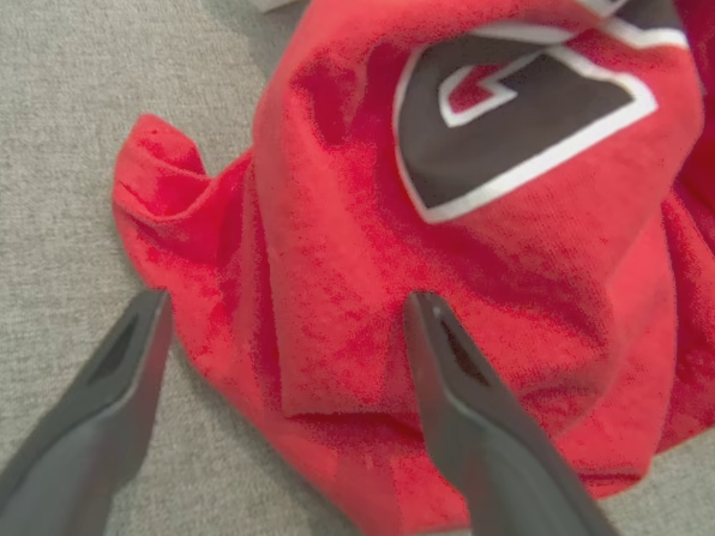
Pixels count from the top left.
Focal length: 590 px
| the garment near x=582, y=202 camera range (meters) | 0.096 |
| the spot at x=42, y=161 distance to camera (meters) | 0.138 |
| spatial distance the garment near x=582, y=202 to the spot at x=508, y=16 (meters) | 0.031 |
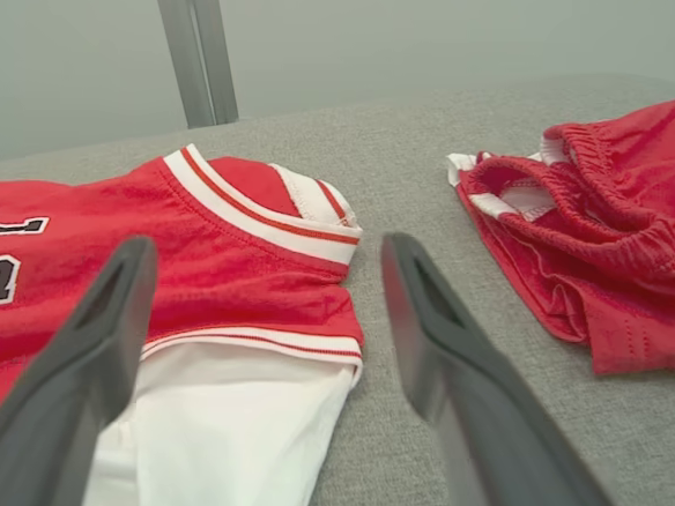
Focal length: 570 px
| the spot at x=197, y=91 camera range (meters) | 0.741 |
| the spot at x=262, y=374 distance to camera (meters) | 0.225 |
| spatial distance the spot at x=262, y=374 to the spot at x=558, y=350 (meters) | 0.121 |
